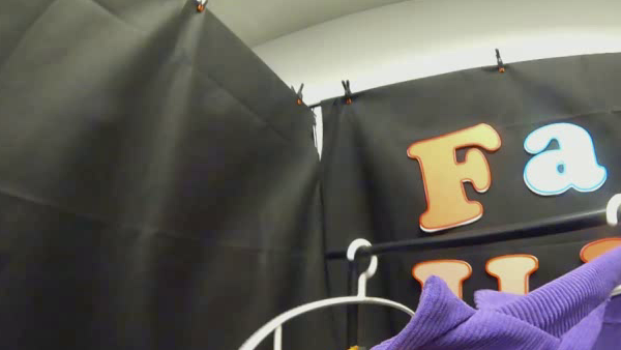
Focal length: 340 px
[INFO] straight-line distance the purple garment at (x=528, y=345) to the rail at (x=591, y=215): 200 millimetres
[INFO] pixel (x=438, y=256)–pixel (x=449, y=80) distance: 680 millimetres
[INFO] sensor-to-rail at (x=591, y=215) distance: 220 millimetres
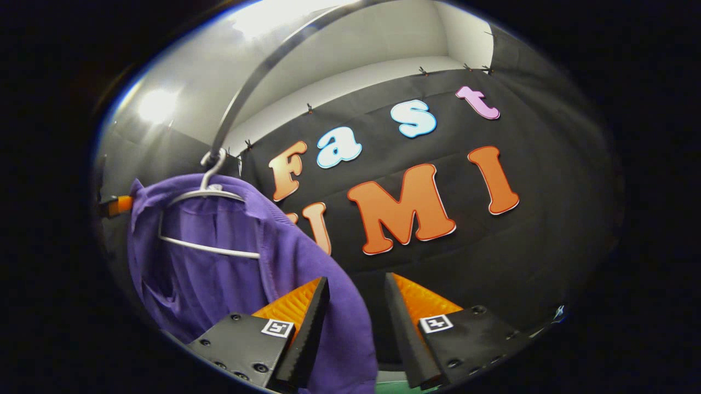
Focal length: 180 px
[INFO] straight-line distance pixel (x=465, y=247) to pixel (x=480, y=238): 66 millimetres
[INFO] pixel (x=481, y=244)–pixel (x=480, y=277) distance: 142 millimetres
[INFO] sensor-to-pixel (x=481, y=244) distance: 471 millimetres
